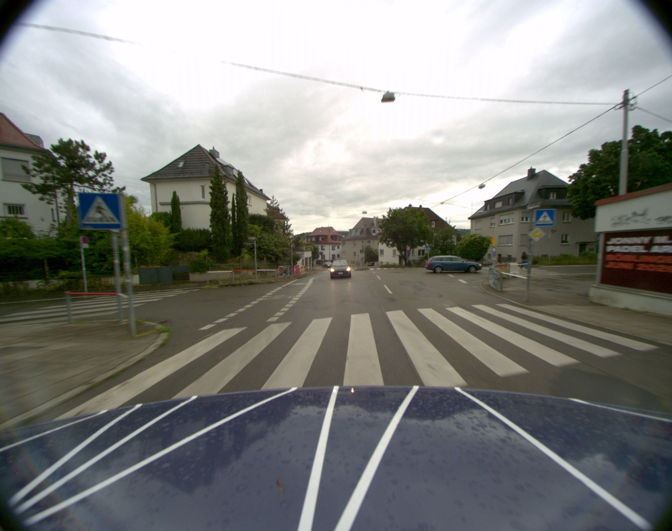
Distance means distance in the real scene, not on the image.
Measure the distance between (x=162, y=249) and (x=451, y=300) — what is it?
59.2 ft

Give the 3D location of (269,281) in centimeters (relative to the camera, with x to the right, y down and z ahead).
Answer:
(-514, 100, 1795)

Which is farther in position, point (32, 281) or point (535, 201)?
point (535, 201)

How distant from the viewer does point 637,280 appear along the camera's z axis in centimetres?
707

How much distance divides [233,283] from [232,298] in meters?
5.57

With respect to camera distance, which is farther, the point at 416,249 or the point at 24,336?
the point at 416,249

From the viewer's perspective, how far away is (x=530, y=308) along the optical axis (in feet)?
26.1

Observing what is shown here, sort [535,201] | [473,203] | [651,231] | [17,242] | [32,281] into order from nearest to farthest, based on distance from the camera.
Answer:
[651,231] < [17,242] < [32,281] < [535,201] < [473,203]

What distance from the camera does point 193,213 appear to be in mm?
20131

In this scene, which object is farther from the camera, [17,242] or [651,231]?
[17,242]

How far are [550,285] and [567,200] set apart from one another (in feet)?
94.9

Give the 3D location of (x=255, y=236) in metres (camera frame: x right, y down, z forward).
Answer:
(-7.33, -2.84, 21.08)

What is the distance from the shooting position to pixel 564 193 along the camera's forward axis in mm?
31897

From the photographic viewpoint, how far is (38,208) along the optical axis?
53.3 feet

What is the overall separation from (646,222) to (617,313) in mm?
2707

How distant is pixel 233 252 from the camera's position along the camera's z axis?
65.8 ft

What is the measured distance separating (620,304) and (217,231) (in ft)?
66.9

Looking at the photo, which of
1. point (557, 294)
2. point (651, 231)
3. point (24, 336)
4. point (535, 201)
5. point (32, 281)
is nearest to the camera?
point (24, 336)

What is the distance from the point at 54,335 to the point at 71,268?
11.4 m

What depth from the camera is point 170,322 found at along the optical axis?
7.53m

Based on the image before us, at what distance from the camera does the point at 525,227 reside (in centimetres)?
3202

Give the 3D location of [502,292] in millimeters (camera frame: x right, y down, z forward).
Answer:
(7547, 1090, 10754)

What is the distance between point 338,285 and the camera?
14850 mm
